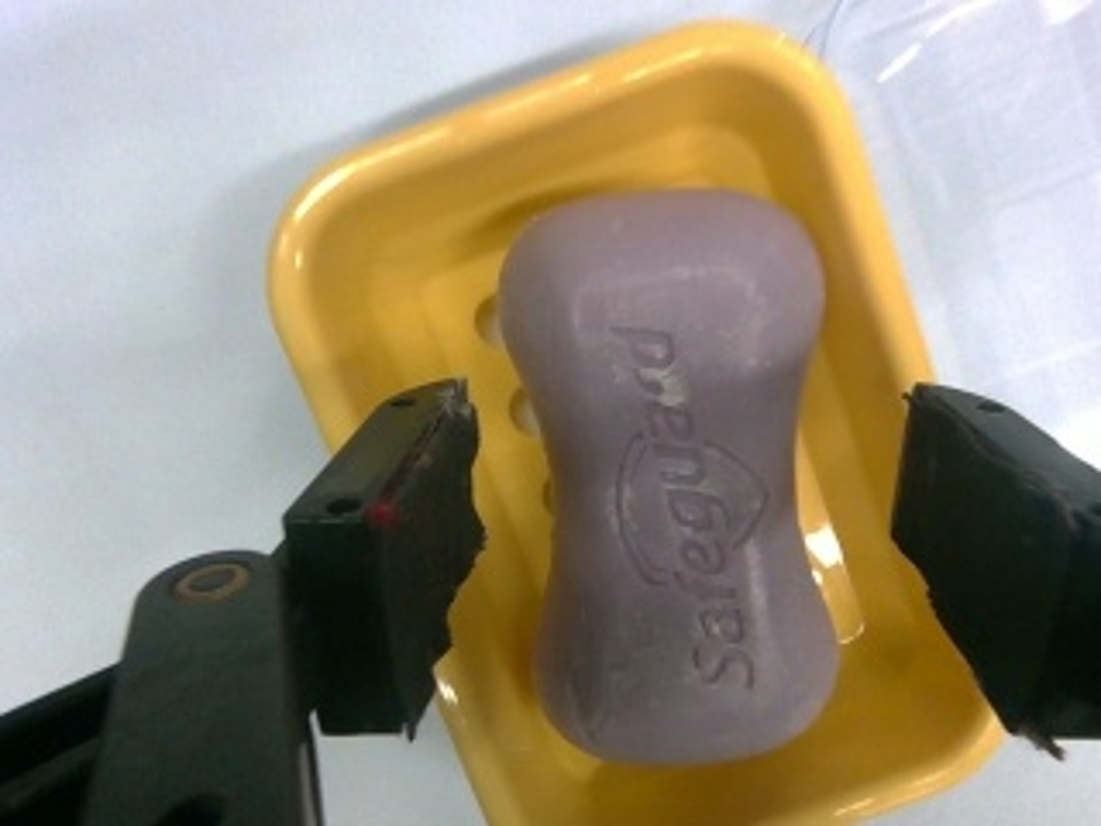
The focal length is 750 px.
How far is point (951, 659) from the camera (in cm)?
13.1
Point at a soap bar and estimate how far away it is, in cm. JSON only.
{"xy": [662, 283], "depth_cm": 10.6}
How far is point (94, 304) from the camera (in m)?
0.14
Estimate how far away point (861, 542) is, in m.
0.14
